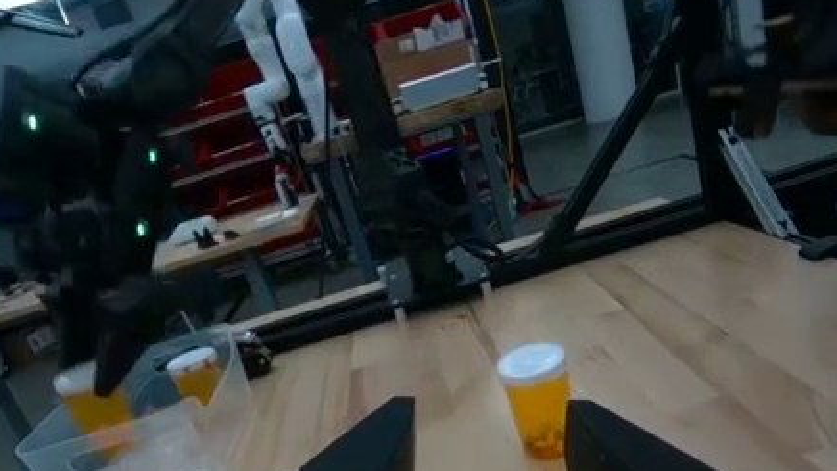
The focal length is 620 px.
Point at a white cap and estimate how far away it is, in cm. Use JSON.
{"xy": [532, 364], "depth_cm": 40.1}
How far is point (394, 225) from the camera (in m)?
0.72
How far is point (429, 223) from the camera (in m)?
0.72
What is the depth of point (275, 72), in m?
2.32
